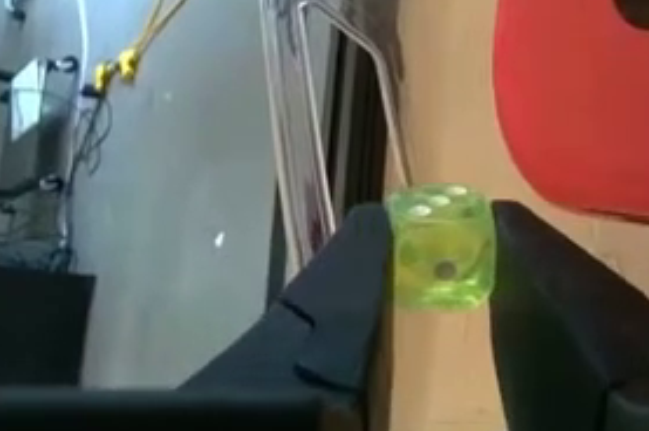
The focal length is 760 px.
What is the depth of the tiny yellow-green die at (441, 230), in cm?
10.2
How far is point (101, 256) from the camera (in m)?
2.528
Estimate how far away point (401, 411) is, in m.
0.281
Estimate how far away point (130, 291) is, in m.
2.321
